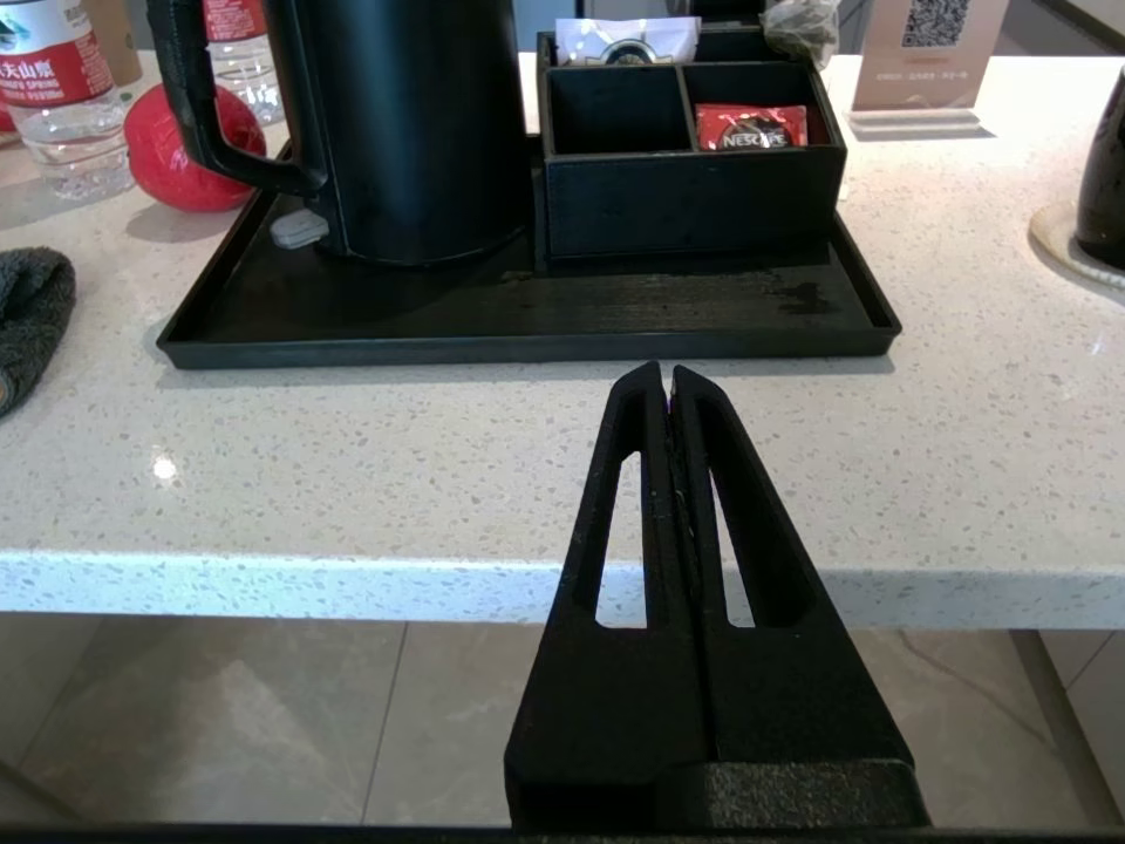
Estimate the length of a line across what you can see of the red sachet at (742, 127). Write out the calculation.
Actual size ~ 6.4 cm
Opposite edges: (697, 127), (806, 127)
Apparent size = 806 - 697 = 109 px
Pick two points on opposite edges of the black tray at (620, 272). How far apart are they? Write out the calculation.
Actual size ~ 35.4 cm
Opposite edges: (196, 281), (866, 268)
Apparent size = sqrt((866 - 196)**2 + (281 - 268)**2) = 670 px
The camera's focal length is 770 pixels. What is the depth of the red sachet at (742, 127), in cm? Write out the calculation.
Depth = focal length * actual size / apparent size = 770 * 6.4 / 109 = 45.2 cm
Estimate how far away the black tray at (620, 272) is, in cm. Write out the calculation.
Depth = focal length * actual size / apparent size = 770 * 35.4 / 670 = 40.7 cm
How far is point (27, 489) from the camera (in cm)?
31.9
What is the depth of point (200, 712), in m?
1.158
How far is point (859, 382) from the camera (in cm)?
35.6
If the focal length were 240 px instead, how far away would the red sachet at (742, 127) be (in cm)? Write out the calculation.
Depth = focal length * actual size / apparent size = 240 * 6.4 / 109 = 14.1 cm
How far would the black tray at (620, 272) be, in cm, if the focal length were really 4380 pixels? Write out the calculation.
Depth = focal length * actual size / apparent size = 4380 * 35.4 / 670 = 231.4 cm
